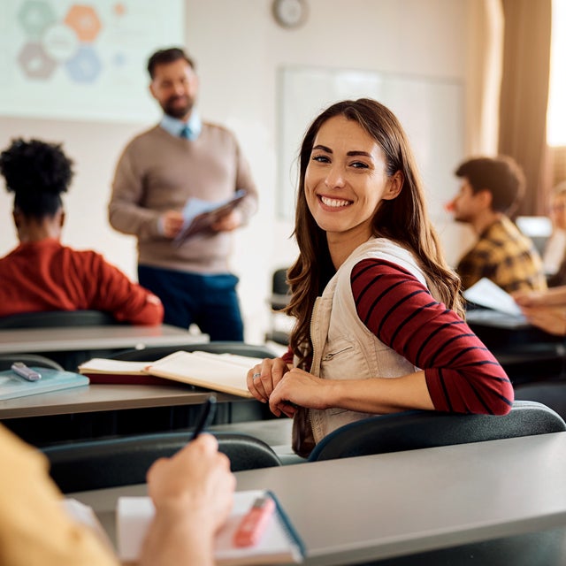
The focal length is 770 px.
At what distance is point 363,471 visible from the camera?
1.11 metres

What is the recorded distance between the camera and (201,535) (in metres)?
0.80

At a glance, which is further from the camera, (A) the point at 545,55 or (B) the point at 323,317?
(A) the point at 545,55

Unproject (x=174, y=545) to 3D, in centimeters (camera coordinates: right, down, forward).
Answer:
(-11, 27, 78)

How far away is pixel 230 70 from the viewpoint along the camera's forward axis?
19.6 feet

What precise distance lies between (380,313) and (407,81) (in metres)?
5.91

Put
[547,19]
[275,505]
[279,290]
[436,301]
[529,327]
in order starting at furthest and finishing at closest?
[547,19] > [279,290] > [529,327] > [436,301] > [275,505]

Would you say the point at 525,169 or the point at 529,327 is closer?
the point at 529,327

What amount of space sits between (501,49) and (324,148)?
6.01 m

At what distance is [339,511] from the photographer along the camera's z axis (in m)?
0.95

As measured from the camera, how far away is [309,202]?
1758 millimetres

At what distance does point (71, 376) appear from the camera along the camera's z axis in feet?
5.75

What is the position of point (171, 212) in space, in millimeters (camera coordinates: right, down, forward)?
(-523, -328, 3584)

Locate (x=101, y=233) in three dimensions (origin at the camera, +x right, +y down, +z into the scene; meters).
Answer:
(-1.34, -0.37, 5.64)

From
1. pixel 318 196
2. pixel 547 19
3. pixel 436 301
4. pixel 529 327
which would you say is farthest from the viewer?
pixel 547 19

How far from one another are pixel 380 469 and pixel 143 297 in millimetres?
1821

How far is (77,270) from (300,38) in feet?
14.0

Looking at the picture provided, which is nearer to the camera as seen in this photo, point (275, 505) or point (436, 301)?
point (275, 505)

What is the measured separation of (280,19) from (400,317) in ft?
17.9

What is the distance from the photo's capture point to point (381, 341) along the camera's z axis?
1.45m

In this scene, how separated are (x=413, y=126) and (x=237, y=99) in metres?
1.78

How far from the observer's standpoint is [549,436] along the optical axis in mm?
1291

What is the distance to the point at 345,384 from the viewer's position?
1408mm
